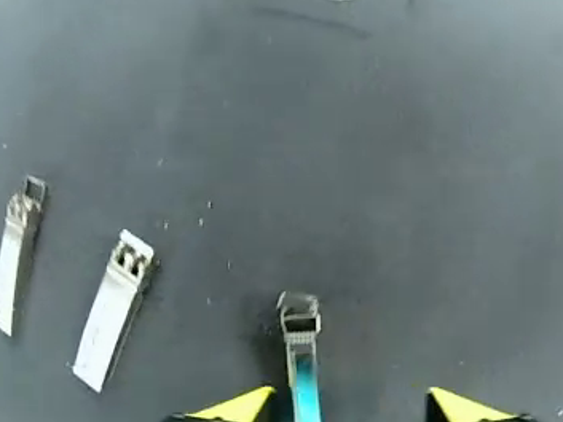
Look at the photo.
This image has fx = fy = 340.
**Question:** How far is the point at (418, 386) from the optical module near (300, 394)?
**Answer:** It comes to 4.5 centimeters.

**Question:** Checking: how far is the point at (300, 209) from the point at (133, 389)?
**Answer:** Straight line: 9.2 centimeters.

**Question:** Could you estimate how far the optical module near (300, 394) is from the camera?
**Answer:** Close to 9.5 centimeters.

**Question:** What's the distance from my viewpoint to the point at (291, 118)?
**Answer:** About 11.9 centimeters.

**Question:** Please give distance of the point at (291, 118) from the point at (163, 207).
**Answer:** approx 5.5 centimeters

